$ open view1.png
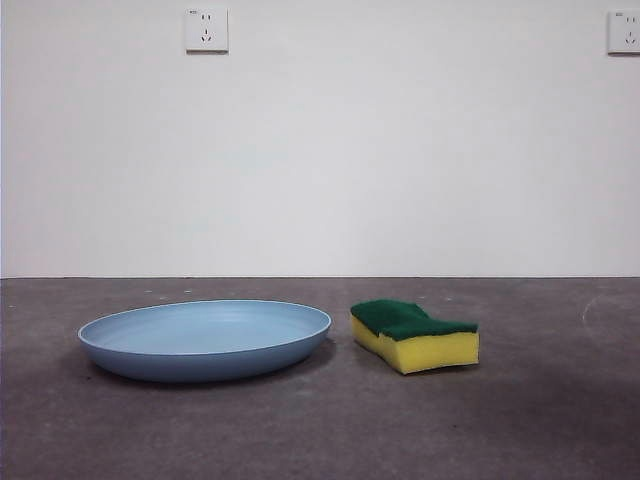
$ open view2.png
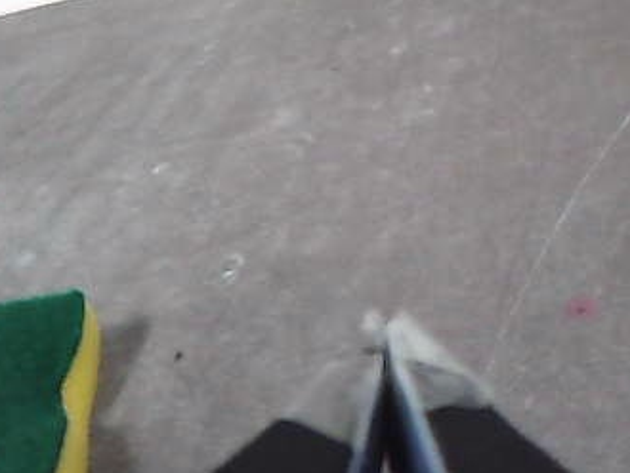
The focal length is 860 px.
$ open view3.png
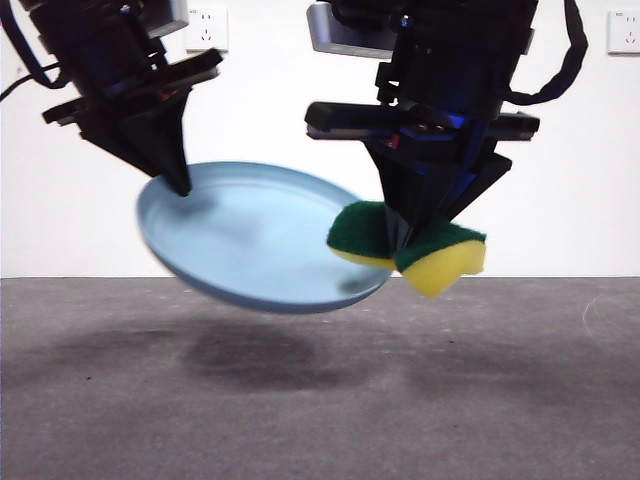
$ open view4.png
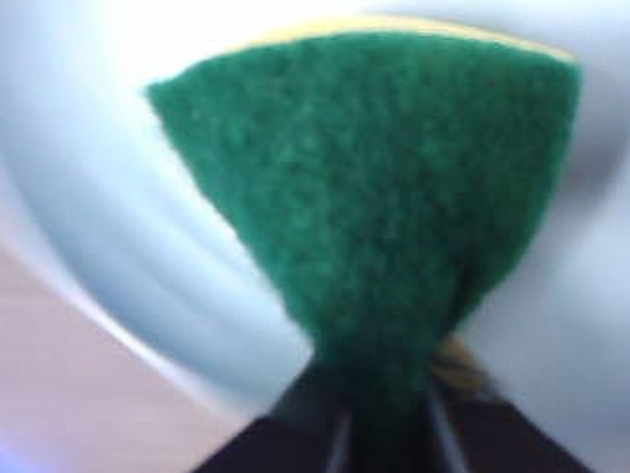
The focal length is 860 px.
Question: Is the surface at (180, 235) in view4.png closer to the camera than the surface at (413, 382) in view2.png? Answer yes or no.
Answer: no

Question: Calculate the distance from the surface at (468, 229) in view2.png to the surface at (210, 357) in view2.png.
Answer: approx. 11.6 cm

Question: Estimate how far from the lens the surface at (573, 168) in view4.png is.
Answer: approx. 19.2 cm

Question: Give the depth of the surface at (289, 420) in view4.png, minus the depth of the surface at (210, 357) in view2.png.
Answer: -24.7 cm

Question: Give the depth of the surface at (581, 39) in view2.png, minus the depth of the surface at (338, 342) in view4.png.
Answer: 34.2 cm

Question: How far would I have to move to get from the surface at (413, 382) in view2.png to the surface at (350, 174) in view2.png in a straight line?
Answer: approx. 31.9 cm

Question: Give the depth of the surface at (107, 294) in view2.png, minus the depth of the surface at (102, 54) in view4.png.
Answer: 20.3 cm

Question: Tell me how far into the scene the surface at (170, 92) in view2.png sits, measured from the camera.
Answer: approx. 58.1 cm

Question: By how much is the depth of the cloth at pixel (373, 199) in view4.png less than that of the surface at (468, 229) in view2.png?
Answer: 24.0 cm

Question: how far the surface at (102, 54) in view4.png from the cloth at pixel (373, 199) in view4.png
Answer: approx. 11.3 cm

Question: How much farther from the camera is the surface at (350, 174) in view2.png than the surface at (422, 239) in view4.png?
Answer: 30.7 cm

